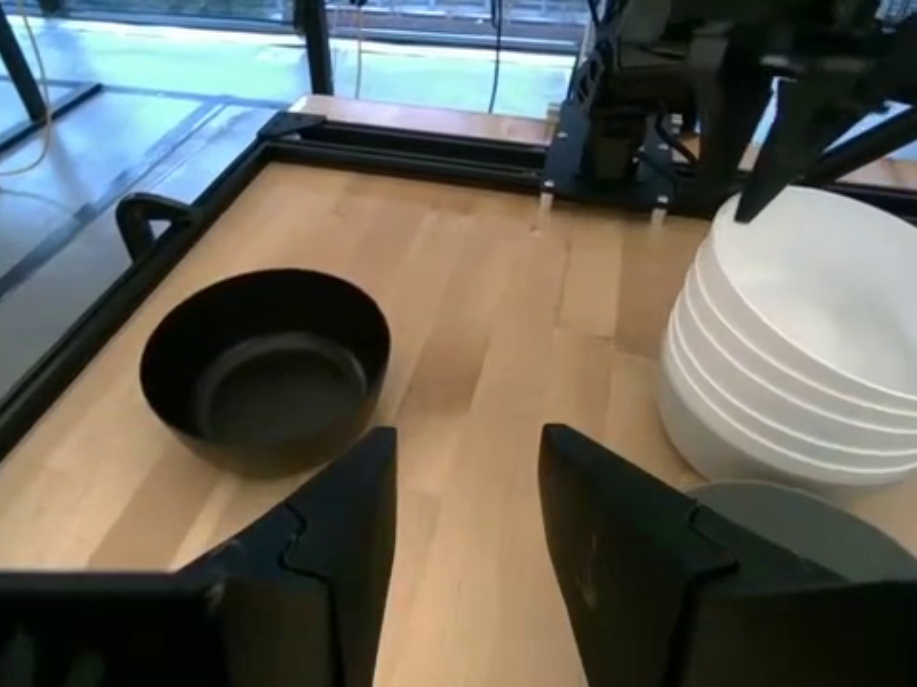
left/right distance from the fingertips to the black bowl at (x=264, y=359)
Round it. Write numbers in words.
Left twelve centimetres.
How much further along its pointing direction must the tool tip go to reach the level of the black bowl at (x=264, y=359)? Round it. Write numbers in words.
Thirty-three centimetres.
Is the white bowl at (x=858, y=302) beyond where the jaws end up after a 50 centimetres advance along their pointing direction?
No.
